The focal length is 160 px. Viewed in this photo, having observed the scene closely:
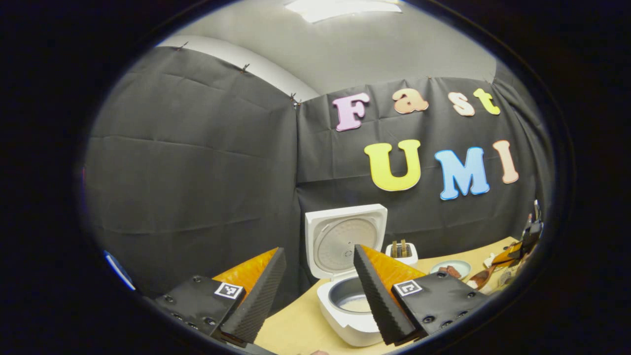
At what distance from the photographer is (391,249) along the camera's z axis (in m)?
0.582

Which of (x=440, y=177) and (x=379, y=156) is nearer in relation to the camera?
(x=440, y=177)

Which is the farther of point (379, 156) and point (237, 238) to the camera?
point (379, 156)

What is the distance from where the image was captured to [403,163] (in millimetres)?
834

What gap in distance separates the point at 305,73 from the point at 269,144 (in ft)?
7.530

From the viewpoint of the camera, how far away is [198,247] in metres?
0.502

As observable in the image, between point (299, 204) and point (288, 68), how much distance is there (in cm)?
268.4

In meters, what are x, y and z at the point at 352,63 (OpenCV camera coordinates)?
(0.589, -2.142, 1.869)

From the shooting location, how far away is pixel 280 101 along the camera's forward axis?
3.975ft

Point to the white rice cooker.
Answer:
(344,315)

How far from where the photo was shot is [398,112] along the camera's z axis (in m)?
0.884

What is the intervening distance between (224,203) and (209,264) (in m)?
0.373

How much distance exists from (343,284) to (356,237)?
183 millimetres

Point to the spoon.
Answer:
[480,278]

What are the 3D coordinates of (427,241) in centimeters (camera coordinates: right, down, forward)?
(63.8, 40.9, 67.9)

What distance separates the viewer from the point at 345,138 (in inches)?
42.28

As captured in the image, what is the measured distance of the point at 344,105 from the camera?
3.706 feet

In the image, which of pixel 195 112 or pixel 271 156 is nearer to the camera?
pixel 195 112

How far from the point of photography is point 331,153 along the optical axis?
1.113 m
